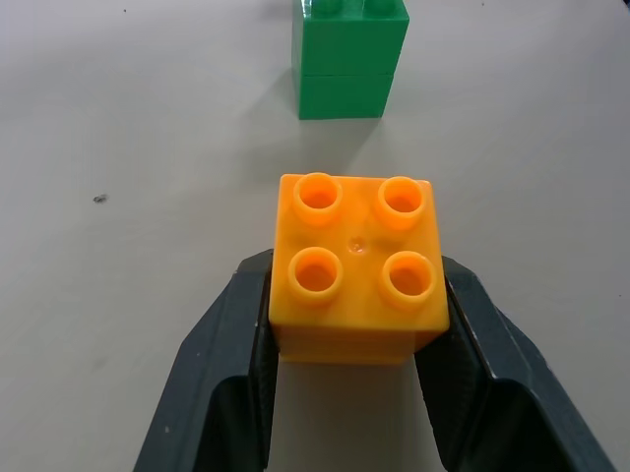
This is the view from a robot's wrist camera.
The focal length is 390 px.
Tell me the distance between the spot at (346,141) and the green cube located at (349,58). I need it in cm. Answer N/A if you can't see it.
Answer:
2.7 centimeters.
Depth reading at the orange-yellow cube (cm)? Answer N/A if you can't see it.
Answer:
7.4 centimeters.
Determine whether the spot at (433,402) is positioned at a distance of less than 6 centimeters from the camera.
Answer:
No.
